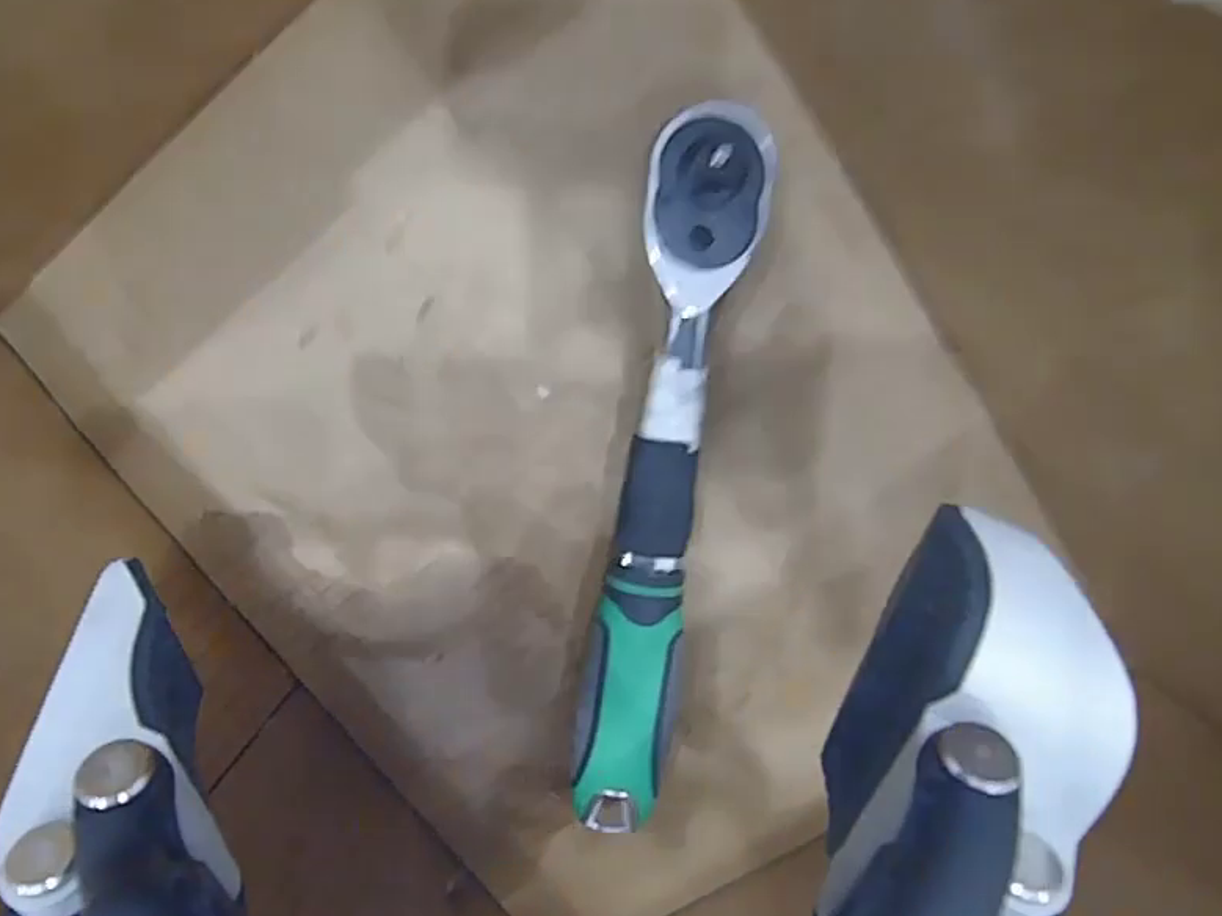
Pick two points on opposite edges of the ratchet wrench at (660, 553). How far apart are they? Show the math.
Physical size ≈ 19.9 cm
Endpoints: (624, 834), (720, 103)
Apparent size = sqrt((720 - 624)^2 + (834 - 103)^2) = 737 px
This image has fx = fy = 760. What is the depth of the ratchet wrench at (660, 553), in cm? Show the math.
Depth = focal length * physical size / apparent size = 760 * 19.9 / 737 = 20.5 cm
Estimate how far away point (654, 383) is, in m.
0.20
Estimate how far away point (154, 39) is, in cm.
15.7
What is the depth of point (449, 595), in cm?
23.7
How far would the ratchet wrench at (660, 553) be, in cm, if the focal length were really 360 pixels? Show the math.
Depth = focal length * physical size / apparent size = 360 * 19.9 / 737 = 9.7 cm
